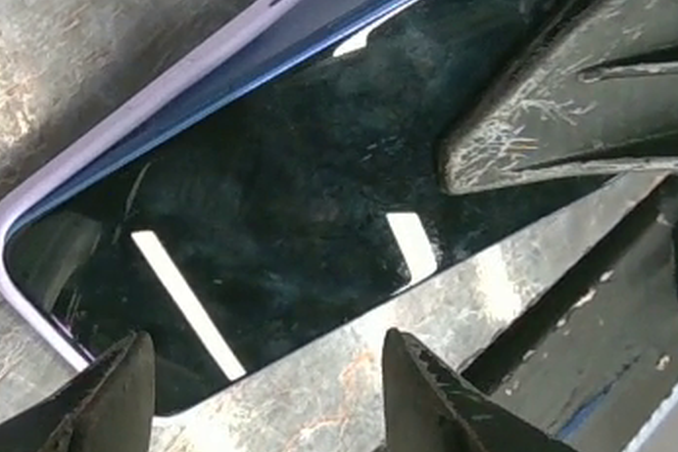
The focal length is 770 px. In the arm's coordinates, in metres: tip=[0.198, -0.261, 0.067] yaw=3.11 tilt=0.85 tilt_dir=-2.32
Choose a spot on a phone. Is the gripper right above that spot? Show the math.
Phone: pixel (240, 235)
Going straight down, the gripper lands at: (148, 291)
Offset right in the picture ≈ 0.019 m
Offset up in the picture ≈ 0.014 m
Picture right, in the arm's axes = (cos(yaw), sin(yaw)) = (cos(3.11), sin(3.11)) = (-1.000, 0.032)
Picture up, in the arm's axes = (-sin(yaw), cos(yaw)) = (-0.032, -1.000)
Move = offset right × picture right + offset up × picture up = 0.019 × (-1.000, 0.032) + 0.014 × (-0.032, -1.000) = (-0.019, -0.013) m
Goal = tip + move = (0.198, -0.261) + (-0.019, -0.013) = (0.179, -0.274) m
Distance to move = √((-0.019)² + (-0.013)²) = 0.023 m
Lined up (within 0.02 m)? 0.023 ≥ 0.02, so no
